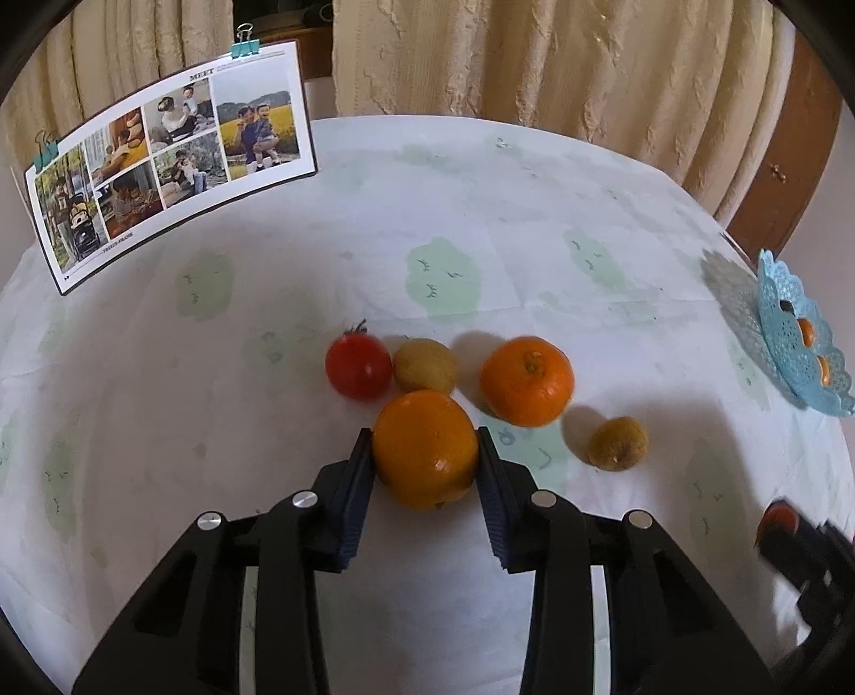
Suppose a pointer is wrongly resting on the tomato at (358, 365) instead of the mandarin at (527, 379). To fix it, should it slide right or left in the picture?
right
If the robot finishes with the mandarin at (527, 379) and moves on to the tomato at (358, 365), is its sideways motion in the image to the left or right?
left
